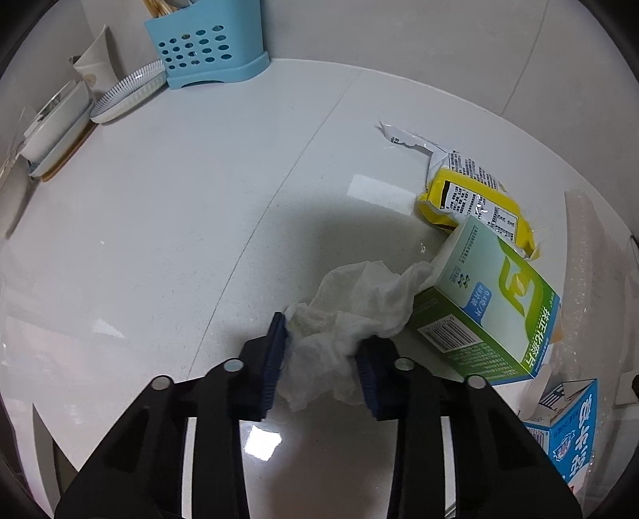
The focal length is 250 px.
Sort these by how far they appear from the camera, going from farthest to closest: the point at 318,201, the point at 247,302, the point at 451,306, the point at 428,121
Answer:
the point at 428,121 > the point at 318,201 > the point at 247,302 > the point at 451,306

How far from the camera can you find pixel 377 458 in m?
0.100

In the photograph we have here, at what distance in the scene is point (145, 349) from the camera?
12.3 centimetres

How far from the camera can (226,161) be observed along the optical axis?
0.178 m

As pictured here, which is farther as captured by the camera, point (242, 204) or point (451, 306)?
point (242, 204)

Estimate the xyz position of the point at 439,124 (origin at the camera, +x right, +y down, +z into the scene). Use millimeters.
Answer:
(123, -139, 196)

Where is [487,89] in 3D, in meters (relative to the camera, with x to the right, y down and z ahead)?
(0.209, -0.214, 0.189)

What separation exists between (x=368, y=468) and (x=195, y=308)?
13.7 cm

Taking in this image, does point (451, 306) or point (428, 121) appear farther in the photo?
point (428, 121)

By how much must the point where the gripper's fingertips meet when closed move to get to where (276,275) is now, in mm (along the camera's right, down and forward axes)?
(-23, -28, 11)

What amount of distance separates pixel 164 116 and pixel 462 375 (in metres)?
0.383

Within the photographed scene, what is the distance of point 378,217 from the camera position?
0.154 m

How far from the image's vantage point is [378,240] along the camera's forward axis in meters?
0.148

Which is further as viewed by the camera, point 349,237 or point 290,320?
point 349,237

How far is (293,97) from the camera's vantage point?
0.698ft

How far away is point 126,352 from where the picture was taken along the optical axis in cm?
12.2

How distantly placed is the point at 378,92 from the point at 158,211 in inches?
9.74

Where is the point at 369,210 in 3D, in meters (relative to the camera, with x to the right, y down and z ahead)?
(0.034, -0.034, 0.156)

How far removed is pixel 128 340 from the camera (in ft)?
0.411

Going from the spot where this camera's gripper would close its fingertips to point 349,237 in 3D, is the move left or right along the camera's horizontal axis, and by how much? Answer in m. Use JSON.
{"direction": "right", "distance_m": 0.020}

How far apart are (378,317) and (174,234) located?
14.6 cm

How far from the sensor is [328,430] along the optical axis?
0.108 m

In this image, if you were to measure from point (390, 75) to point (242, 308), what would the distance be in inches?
12.32

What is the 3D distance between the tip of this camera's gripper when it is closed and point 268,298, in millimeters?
32

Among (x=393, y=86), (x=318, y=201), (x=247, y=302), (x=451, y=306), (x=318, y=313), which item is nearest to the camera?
(x=451, y=306)

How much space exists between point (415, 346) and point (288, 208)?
0.379ft

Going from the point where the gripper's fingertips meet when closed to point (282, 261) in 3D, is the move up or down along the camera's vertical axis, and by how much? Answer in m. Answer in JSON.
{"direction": "up", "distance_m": 0.035}
